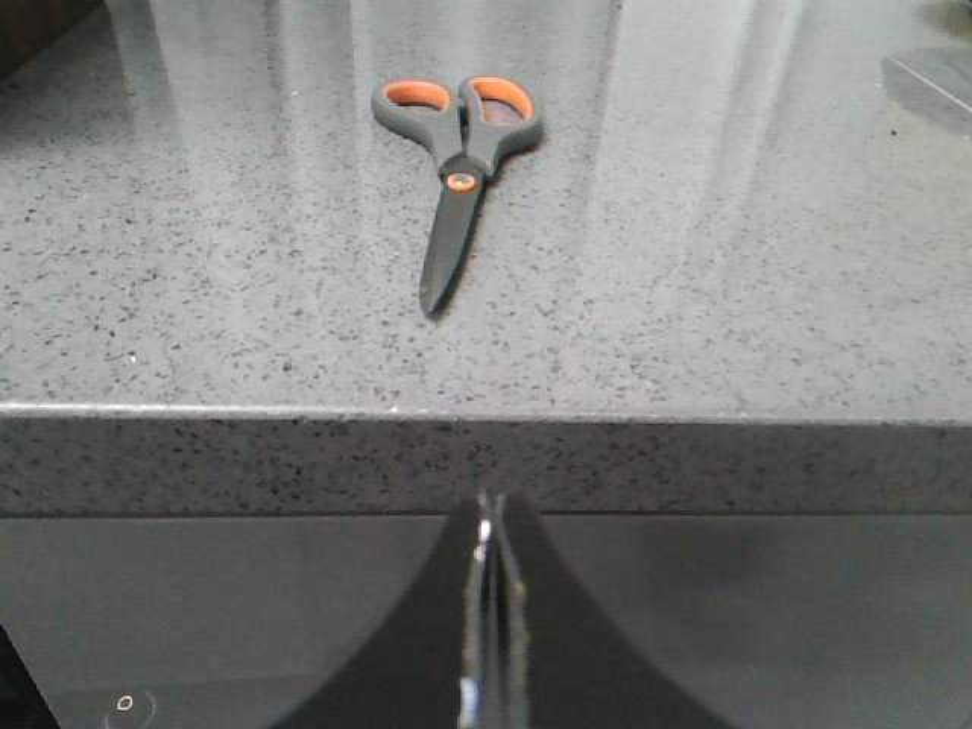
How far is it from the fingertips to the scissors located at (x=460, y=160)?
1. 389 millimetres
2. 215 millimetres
2
